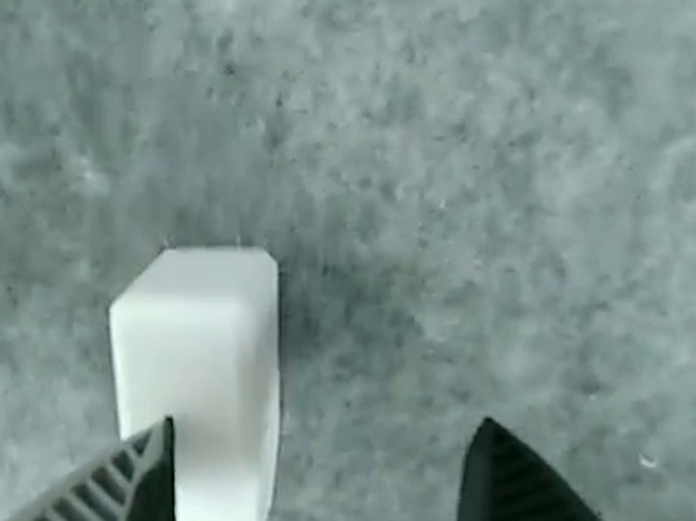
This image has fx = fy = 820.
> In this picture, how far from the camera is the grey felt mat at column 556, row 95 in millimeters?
Approximately 127 millimeters.
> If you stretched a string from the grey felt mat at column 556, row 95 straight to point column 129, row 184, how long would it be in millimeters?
Approximately 65 millimeters.
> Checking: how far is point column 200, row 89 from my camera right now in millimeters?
Approximately 123 millimeters.
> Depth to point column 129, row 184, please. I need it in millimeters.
Approximately 127 millimeters.
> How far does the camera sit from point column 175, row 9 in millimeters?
Approximately 118 millimeters.
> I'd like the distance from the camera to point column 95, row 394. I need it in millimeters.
Approximately 138 millimeters.
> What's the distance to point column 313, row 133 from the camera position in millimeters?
Approximately 126 millimeters.
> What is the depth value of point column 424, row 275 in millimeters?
Approximately 134 millimeters.
